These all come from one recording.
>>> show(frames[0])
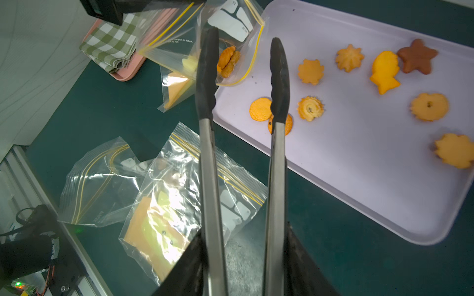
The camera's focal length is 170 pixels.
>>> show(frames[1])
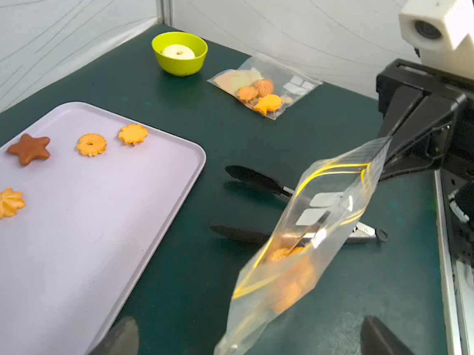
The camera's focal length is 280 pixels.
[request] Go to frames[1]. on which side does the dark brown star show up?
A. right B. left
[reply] B
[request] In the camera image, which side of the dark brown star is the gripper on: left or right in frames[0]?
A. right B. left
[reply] B
